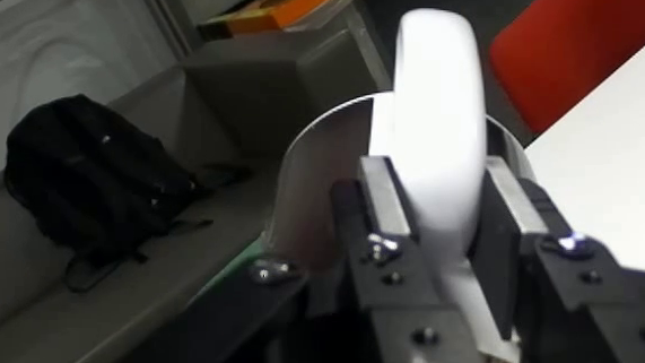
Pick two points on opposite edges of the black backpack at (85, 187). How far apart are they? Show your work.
Physical span ≈ 35.5 cm
Edge pixels: (36, 219), (159, 142)
Span in the image = sqrt((159 - 36)^2 + (219 - 142)^2) = 145 px
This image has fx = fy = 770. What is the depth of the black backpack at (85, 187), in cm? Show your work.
Distance from the camera = focal length * physical span / span in the image = 770 * 35.5 / 145 = 188.5 cm
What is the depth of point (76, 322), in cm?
159.6
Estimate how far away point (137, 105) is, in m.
2.114
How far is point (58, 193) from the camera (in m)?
1.858
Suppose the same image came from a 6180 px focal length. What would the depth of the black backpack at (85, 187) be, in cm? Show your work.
Distance from the camera = focal length * physical span / span in the image = 6180 * 35.5 / 145 = 1513.0 cm
